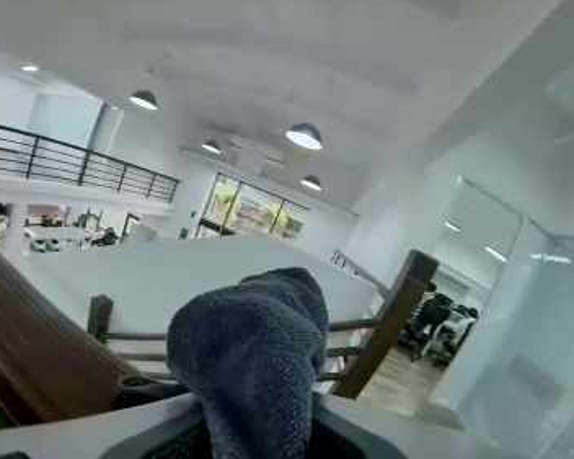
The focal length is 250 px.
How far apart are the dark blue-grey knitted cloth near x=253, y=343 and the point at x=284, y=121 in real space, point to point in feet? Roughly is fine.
17 ft
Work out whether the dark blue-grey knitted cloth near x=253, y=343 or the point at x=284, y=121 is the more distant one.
The point at x=284, y=121
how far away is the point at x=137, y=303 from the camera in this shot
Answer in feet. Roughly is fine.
6 ft
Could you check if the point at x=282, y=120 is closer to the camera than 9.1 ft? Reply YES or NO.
NO
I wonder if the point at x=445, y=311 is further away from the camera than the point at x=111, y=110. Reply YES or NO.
NO
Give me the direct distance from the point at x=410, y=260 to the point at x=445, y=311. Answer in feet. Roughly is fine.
9 ft
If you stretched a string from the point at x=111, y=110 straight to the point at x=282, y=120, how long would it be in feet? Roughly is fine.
13 ft
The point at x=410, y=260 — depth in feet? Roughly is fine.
4 ft
